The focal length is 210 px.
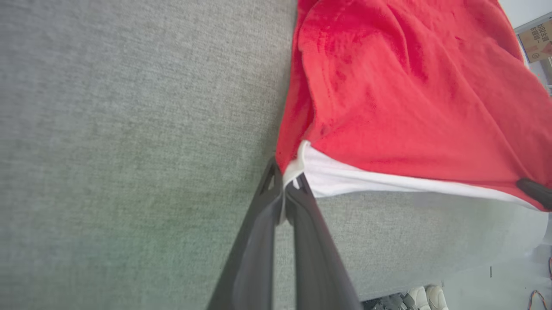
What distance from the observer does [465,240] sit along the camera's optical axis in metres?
0.207

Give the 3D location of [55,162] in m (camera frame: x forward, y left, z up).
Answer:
(0.082, 0.089, -0.007)

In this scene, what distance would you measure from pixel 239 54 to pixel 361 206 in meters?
0.127

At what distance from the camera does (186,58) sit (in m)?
0.102

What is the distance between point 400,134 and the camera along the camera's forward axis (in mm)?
151

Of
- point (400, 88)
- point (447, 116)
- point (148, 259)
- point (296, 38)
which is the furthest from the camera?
point (447, 116)

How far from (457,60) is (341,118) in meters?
0.161

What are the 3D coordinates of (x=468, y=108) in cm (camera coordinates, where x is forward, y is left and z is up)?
(18.4, -17.6, 3.4)

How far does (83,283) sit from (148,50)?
10.6 centimetres

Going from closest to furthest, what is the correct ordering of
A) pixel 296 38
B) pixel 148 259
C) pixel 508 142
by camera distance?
pixel 148 259
pixel 296 38
pixel 508 142

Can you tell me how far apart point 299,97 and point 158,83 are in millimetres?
74

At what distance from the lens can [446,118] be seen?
17.4cm

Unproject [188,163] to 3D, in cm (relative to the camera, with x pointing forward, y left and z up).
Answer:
(10.2, 4.2, -0.8)

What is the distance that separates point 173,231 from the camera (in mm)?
100

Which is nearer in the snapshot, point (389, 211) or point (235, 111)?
point (235, 111)

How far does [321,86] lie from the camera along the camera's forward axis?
0.416 ft

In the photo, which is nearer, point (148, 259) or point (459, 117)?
point (148, 259)

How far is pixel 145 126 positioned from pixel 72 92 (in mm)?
30

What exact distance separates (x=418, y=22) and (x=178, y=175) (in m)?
0.203

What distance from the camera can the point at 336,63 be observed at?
0.135 meters

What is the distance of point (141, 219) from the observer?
9.5 centimetres

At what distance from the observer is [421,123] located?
0.526 ft

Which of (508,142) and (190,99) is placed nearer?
(190,99)
